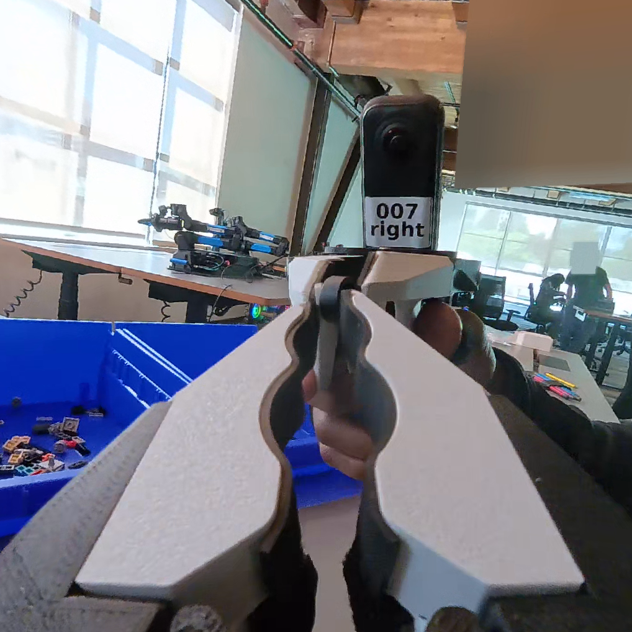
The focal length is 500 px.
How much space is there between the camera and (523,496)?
7.3 centimetres

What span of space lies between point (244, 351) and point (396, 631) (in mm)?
280

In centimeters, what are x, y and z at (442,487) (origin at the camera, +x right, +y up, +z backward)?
(2.0, -2.7, -7.5)

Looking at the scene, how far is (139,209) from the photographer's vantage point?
12.969 ft

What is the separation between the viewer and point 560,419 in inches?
12.78

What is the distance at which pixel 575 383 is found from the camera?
138.5cm

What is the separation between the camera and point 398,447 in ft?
0.271

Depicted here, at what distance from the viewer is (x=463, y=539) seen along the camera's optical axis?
2.62 inches

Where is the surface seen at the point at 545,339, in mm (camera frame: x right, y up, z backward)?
(913, -108, -1965)

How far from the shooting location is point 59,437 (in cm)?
52.5

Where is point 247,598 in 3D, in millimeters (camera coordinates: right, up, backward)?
(-10, -41, -69)

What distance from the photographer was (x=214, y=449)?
0.083 meters

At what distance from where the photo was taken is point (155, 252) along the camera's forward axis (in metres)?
3.260
